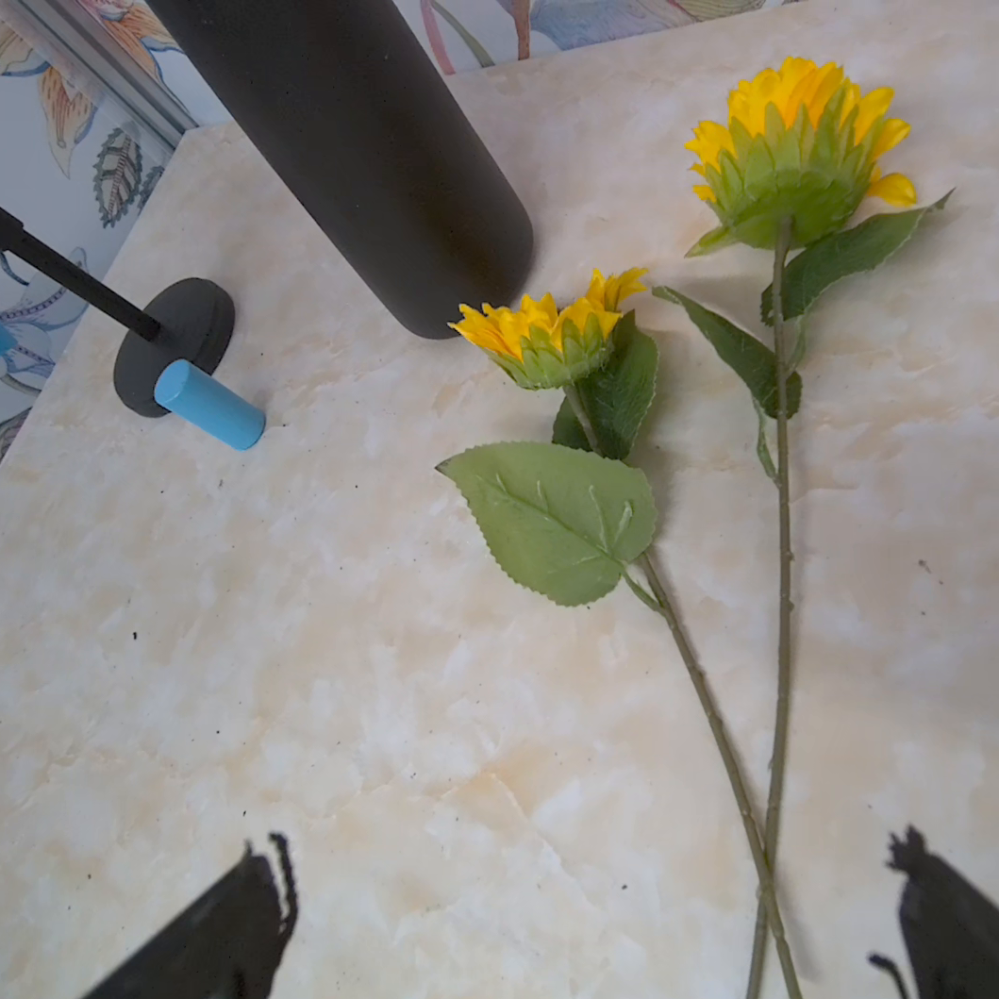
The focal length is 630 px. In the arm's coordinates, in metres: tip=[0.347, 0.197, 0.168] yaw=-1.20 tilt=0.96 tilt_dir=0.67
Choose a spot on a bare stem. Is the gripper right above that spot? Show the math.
Bare stem: pixel (781, 367)
Where the gripper would land: (755, 881)
Error right in the picture ≈ 0.033 m
Error up in the picture ≈ 0.181 m
Picture right, in the arm's axes = (cos(yaw), sin(yaw)) = (cos(-1.20), sin(-1.20)) = (0.362, -0.932)
Picture up, in the arm's axes = (-sin(yaw), cos(yaw)) = (0.932, 0.362)
Move = error right × picture right + error up × picture up = 0.033 × (0.362, -0.932) + 0.181 × (0.932, 0.362) = (0.181, 0.035) m
Goal = tip + move = (0.347, 0.197) + (0.181, 0.035) = (0.528, 0.232) m
Distance to move = √(0.181² + 0.035²) = 0.184 m
Lined up (within 0.02 m)? 0.184 ≥ 0.02, so no
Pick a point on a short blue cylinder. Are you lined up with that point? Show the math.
Short blue cylinder: pixel (190, 391)
Where the gripper would land: (755, 881)
Error right in the picture ≈ -0.302 m
Error up in the picture ≈ 0.243 m
Picture right, in the arm's axes = (cos(yaw), sin(yaw)) = (cos(-1.20), sin(-1.20)) = (0.362, -0.932)
Picture up, in the arm's axes = (-sin(yaw), cos(yaw)) = (0.932, 0.362)
Move = error right × picture right + error up × picture up = -0.302 × (0.362, -0.932) + 0.243 × (0.932, 0.362) = (0.117, 0.369) m
Goal = tip + move = (0.347, 0.197) + (0.117, 0.369) = (0.464, 0.566) m
Distance to move = √(0.117² + 0.369²) = 0.387 m
Lined up (within 0.02 m)? 0.387 ≥ 0.02, so no
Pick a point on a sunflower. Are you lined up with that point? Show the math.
Sunflower: pixel (793, 155)
Where the gripper would land: (755, 881)
Error right in the picture ≈ 0.051 m
Error up in the picture ≈ 0.249 m
Picture right, in the arm's axes = (cos(yaw), sin(yaw)) = (cos(-1.20), sin(-1.20)) = (0.362, -0.932)
Picture up, in the arm's axes = (-sin(yaw), cos(yaw)) = (0.932, 0.362)
Move = error right × picture right + error up × picture up = 0.051 × (0.362, -0.932) + 0.249 × (0.932, 0.362) = (0.251, 0.043) m
Goal = tip + move = (0.347, 0.197) + (0.251, 0.043) = (0.598, 0.240) m
Distance to move = √(0.251² + 0.043²) = 0.255 m
Lined up (within 0.02 m)? 0.255 ≥ 0.02, so no
